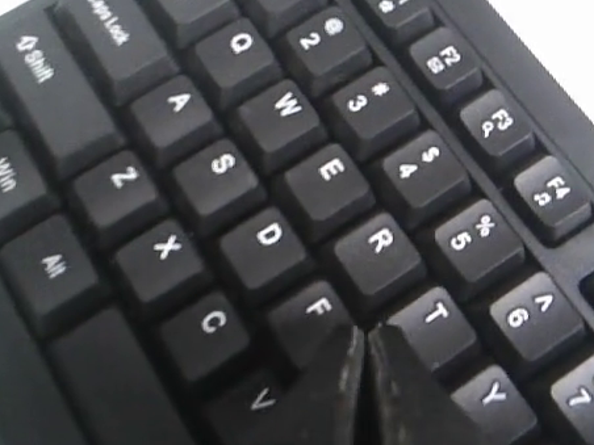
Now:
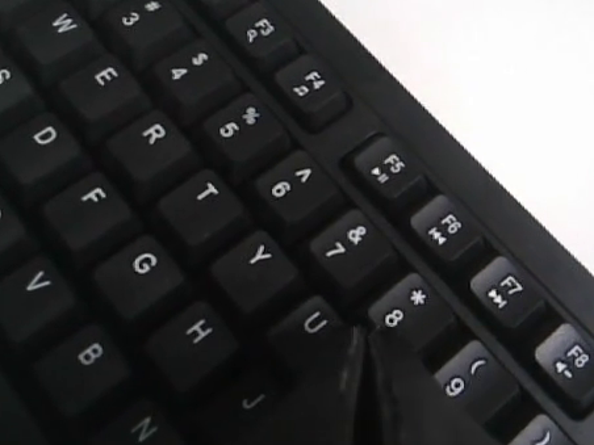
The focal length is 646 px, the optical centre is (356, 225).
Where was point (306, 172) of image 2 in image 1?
[546, 299]
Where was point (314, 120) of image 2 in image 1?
[556, 235]
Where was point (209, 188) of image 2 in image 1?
[438, 309]
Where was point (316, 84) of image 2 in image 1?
[558, 192]
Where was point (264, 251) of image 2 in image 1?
[499, 391]
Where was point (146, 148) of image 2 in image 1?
[372, 257]
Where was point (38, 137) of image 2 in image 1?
[262, 235]
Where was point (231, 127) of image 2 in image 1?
[463, 239]
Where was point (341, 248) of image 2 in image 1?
[585, 397]
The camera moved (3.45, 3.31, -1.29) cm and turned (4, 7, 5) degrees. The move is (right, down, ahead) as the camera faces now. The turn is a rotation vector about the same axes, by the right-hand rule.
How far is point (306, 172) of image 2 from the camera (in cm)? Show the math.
Same point in image 1: (546, 299)
Lens distortion: small
Without the rotation = (546, 299) rotated by (-4, -7, -5) degrees = (472, 329)
Parallax in x = 472 − 306 = 166 px
Pixels from centre = 472 − 356 = 116 px
Depth = (focal length × move right − pixels from centre × move ahead) ÷ parallax = (646 × 3.45 − 116 × (-1.29)) ÷ 166 = (2228.7 − (-149.64)) ÷ 166 = 2378.34 ÷ 166 = 14.3 cm
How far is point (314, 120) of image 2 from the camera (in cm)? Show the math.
Same point in image 1: (556, 235)
Lens distortion: small
Without the rotation = (556, 235) rotated by (-4, -7, -5) degrees = (475, 266)
Parallax in x = 475 − 314 = 161 px
Pixels from centre = 475 − 356 = 119 px
Depth = (focal length × move right − pixels from centre × move ahead) ÷ parallax = (646 × 3.45 − 119 × (-1.29)) ÷ 161 = (2228.7 − (-153.51)) ÷ 161 = 2382.21 ÷ 161 = 14.8 cm
